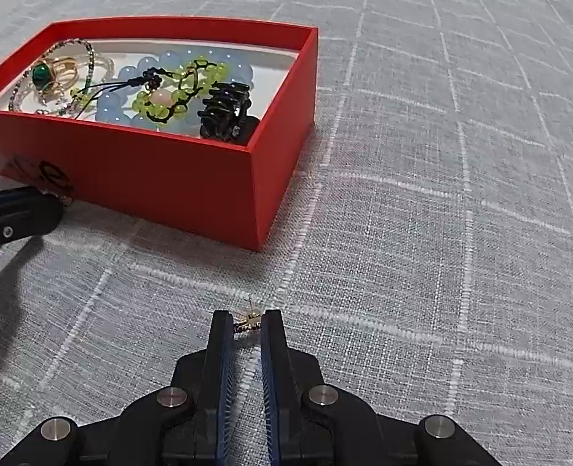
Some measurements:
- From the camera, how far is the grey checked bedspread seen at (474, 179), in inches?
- Roughly 6.9 inches
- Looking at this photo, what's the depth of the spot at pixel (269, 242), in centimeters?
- Roughly 15.3 centimeters
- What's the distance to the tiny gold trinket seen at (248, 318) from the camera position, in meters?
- Roughly 0.130 meters
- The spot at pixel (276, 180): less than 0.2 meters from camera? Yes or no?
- Yes
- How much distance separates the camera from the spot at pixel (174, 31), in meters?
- Roughly 0.176 meters
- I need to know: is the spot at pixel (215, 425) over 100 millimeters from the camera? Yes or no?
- No
